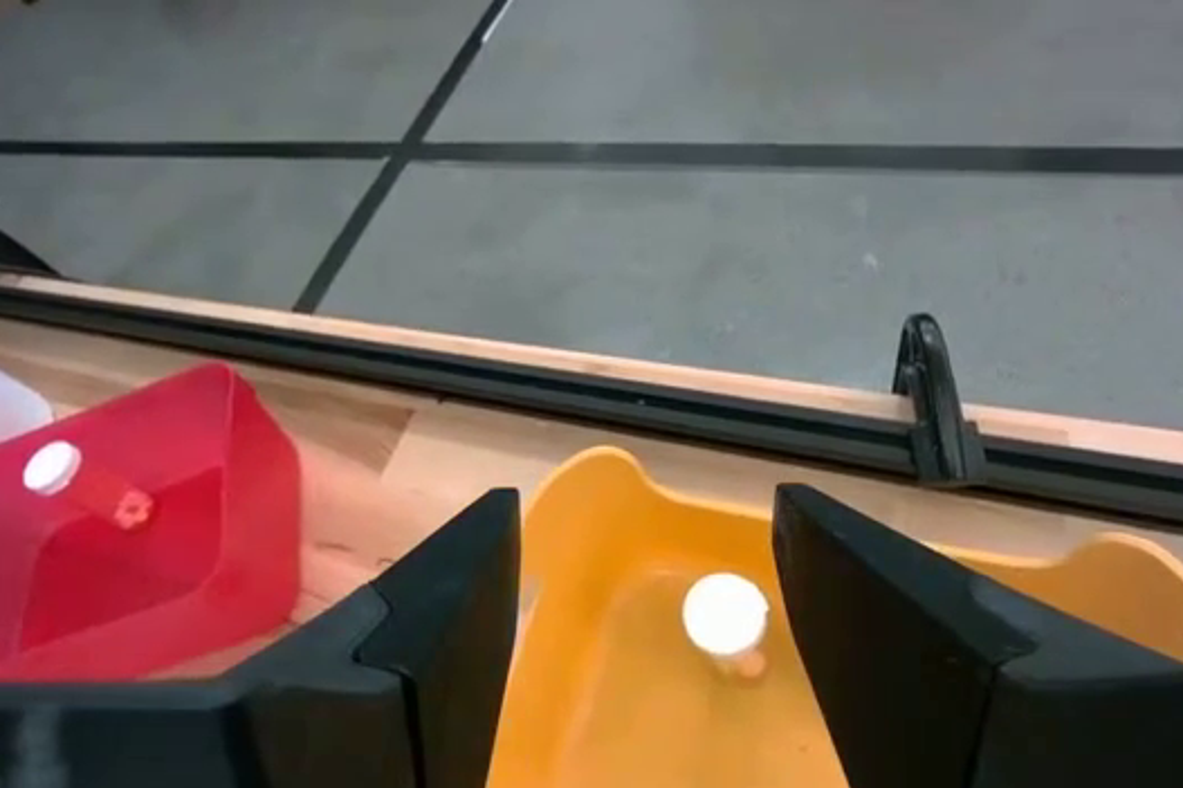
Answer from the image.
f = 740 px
* **the white cap at (x=723, y=607) depth:** 23.7 centimeters
* **the white cap at (x=723, y=607) real width:** 2.6 centimeters
